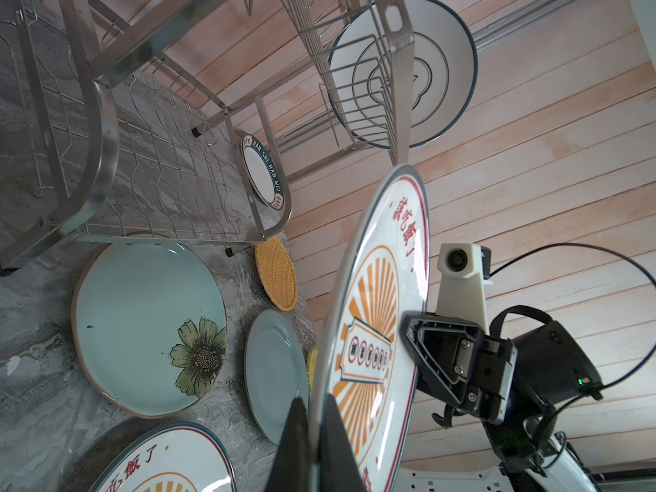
- Depth reading at the point at (x=556, y=64) in centimeters? Digits only.
= 70.4
- Depth reading at the point at (x=524, y=63) in centimeters? Digits only.
= 71.9
- Depth reading at the point at (x=17, y=158) in centimeters? Digits only.
= 23.7
- Depth reading at the point at (x=147, y=453) in centimeters? Digits only.
= 24.7
- Depth reading at the point at (x=256, y=298) in centimeters? Digits only.
= 53.6
